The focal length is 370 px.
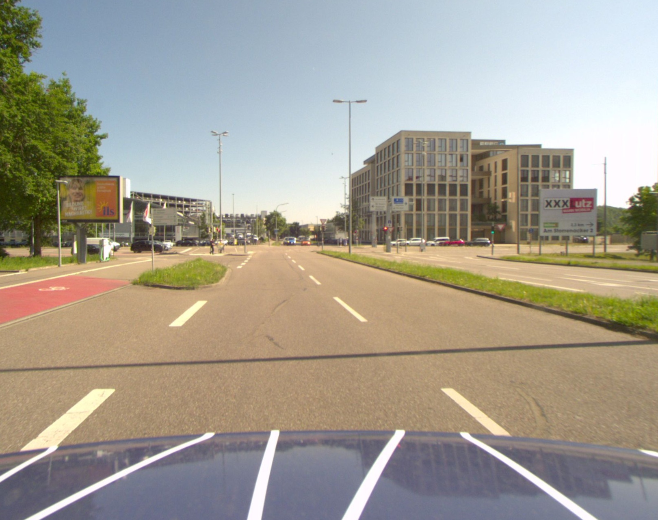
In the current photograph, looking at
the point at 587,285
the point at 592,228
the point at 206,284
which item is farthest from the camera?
the point at 592,228

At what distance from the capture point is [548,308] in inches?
325

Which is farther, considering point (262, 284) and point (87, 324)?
point (262, 284)

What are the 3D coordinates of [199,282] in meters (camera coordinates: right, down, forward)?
(-5.03, 0.85, 13.52)

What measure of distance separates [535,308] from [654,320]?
6.63ft

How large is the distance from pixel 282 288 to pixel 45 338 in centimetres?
764

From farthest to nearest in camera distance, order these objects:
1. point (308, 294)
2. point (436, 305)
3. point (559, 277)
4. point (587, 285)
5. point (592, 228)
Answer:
1. point (592, 228)
2. point (559, 277)
3. point (587, 285)
4. point (308, 294)
5. point (436, 305)

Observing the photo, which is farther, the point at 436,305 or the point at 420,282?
the point at 420,282

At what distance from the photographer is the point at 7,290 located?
10.9 metres

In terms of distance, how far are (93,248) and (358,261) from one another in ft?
104

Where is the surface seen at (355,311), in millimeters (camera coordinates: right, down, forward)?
(509, 1167, 8653)

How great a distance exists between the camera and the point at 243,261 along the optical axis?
27351mm

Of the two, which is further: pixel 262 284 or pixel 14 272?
pixel 14 272

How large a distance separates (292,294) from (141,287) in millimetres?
6164

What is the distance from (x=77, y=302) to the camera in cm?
973

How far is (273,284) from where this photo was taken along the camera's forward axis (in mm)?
14064

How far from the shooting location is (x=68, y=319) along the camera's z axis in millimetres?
7670

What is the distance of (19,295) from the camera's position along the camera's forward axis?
10.2 metres

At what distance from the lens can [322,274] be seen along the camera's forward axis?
17241 mm

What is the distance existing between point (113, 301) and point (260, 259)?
19.6 m

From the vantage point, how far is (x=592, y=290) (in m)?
13.2

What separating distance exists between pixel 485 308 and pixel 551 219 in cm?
3231

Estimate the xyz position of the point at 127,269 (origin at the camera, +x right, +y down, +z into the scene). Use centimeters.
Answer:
(-1076, 55, 1821)
